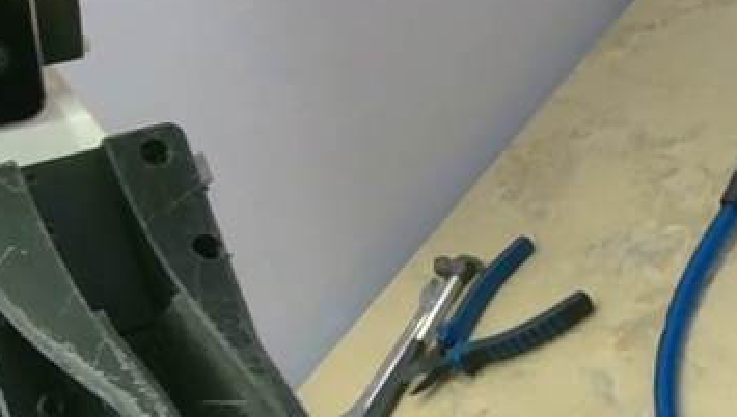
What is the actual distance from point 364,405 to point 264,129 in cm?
25.3

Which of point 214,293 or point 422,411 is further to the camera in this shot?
point 422,411

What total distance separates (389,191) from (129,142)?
0.62 m

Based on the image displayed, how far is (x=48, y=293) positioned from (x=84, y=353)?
21 millimetres

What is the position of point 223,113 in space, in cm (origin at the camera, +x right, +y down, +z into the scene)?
(-12.5, -8.1, 76.6)

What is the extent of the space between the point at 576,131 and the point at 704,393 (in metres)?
0.34

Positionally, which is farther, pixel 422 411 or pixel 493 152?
pixel 493 152

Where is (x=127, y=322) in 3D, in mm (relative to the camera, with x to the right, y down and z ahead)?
(-59, 28, 216)

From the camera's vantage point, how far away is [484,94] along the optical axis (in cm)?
88.2

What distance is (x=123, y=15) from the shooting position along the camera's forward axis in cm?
71.8

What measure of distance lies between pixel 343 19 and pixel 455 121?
149 millimetres

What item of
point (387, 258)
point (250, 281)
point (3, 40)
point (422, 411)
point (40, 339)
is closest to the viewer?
point (40, 339)

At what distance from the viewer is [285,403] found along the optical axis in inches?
7.05

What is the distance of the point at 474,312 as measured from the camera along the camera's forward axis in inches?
27.63

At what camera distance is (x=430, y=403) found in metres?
0.67

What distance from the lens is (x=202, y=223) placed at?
223 mm

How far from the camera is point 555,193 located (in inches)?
30.05

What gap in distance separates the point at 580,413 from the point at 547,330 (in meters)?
0.08

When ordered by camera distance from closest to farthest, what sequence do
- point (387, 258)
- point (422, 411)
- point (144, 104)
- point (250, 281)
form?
point (422, 411), point (144, 104), point (250, 281), point (387, 258)

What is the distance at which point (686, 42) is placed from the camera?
31.50 inches

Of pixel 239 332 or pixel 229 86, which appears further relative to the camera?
pixel 229 86

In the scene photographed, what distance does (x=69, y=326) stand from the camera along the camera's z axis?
0.624 feet

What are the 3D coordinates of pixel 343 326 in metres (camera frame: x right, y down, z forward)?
(-0.025, 0.111, 0.844)
